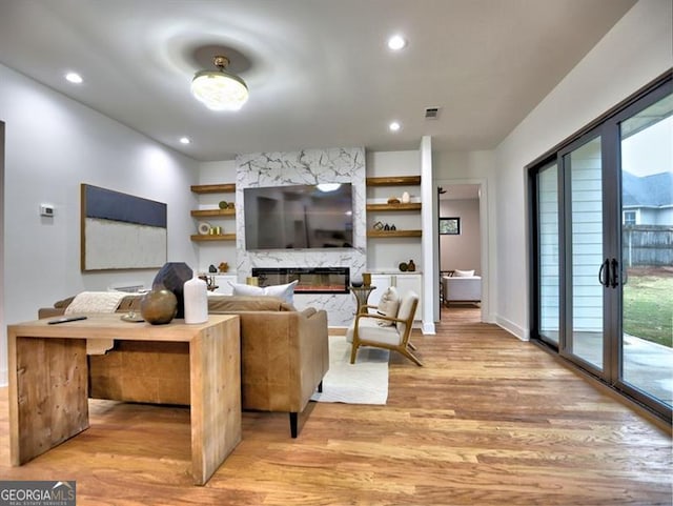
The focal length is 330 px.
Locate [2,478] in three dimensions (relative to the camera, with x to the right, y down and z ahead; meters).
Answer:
(-1.79, 1.20, 1.76)

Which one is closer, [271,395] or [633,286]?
[271,395]

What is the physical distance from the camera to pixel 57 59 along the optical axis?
300 cm

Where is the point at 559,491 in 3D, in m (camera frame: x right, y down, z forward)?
(1.10, 1.17, 1.62)

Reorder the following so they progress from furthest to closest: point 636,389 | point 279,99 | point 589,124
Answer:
point 279,99
point 589,124
point 636,389

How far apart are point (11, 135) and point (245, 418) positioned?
3.46 m

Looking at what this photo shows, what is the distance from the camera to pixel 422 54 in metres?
2.95

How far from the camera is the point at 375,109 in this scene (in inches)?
161

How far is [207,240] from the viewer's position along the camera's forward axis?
6.25 meters

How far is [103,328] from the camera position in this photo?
5.81ft

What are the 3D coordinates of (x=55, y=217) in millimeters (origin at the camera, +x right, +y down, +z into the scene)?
(-3032, -385, 3557)

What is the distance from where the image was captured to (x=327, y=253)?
5766 millimetres

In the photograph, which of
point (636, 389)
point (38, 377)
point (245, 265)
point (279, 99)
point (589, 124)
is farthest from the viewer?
point (245, 265)

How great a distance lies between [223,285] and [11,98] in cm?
359

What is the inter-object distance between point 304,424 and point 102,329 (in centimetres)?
140

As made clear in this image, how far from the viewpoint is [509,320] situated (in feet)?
16.6

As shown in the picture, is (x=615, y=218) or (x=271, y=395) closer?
(x=271, y=395)

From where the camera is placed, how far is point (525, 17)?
2494 mm

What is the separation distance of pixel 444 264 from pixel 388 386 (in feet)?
22.4

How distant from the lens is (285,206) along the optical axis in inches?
227

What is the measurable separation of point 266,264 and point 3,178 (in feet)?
11.5

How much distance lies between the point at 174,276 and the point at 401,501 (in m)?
1.69

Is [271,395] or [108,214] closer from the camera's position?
[271,395]
